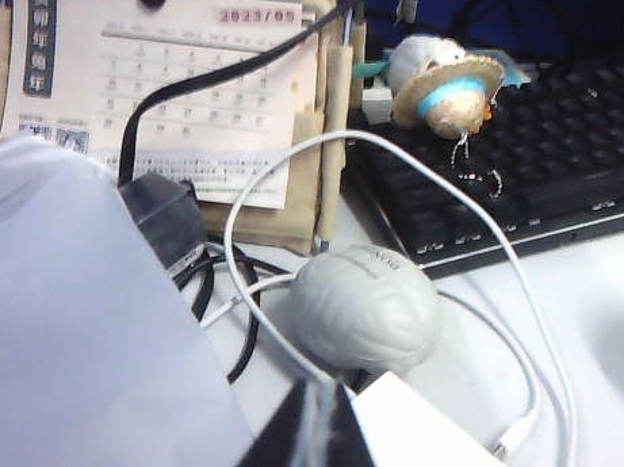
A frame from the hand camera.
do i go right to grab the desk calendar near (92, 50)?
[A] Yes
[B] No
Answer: [B] No
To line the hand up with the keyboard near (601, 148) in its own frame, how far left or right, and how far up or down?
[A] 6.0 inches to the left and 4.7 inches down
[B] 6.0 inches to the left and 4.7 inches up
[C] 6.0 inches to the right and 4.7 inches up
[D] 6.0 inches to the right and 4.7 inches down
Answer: [D] 6.0 inches to the right and 4.7 inches down
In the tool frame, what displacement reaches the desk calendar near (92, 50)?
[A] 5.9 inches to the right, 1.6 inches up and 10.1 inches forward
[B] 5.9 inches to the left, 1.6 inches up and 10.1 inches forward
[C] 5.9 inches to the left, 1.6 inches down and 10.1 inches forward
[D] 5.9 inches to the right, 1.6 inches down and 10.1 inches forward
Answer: [C] 5.9 inches to the left, 1.6 inches down and 10.1 inches forward
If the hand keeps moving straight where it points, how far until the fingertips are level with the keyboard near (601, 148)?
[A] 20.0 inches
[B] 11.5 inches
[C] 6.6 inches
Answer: [B] 11.5 inches
